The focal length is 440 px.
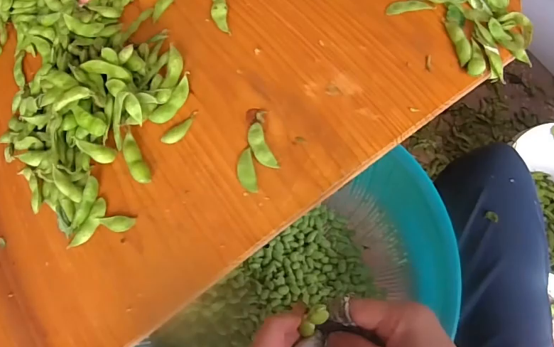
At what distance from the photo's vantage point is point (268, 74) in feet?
1.15

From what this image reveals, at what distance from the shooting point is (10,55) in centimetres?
43.0

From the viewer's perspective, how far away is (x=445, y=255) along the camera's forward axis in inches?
15.88

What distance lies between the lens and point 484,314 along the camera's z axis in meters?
0.42

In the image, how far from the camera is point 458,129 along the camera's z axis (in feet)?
3.80

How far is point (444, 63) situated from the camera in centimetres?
33.1

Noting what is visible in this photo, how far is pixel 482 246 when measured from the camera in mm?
443

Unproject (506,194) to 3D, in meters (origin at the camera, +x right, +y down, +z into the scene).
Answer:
(0.262, 0.021, 0.452)

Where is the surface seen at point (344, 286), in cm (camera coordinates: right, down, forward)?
(8.6, 14.5, 54.4)

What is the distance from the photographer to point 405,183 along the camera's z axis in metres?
0.46

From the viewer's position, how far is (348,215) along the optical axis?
588 mm

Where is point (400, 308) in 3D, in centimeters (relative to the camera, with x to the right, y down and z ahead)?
(8.6, 9.4, 28.8)
